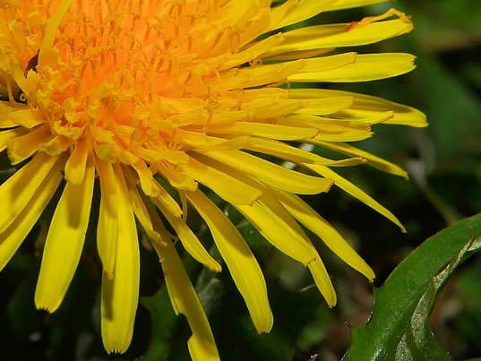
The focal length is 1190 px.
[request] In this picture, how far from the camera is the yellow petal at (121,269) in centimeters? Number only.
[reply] 8.0
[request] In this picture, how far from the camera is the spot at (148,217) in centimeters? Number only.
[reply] 8.1
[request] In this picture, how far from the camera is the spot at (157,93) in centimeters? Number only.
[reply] 8.9
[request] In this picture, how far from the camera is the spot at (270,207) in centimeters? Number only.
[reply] 8.4
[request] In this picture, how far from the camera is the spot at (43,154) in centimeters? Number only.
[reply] 8.3
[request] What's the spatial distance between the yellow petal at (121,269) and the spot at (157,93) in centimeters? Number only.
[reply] 1.5
